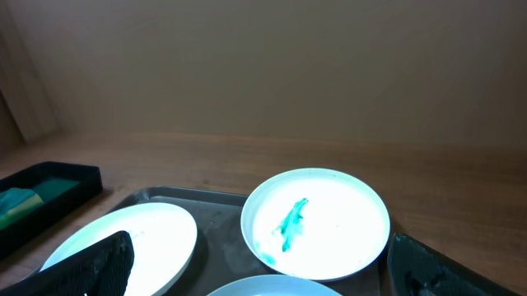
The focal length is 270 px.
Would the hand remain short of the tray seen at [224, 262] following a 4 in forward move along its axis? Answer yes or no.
Yes
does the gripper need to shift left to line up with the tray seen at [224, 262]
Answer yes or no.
Yes
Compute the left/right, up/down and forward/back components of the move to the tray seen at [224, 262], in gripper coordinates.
Left 1.8 in, down 7.4 in, forward 6.4 in
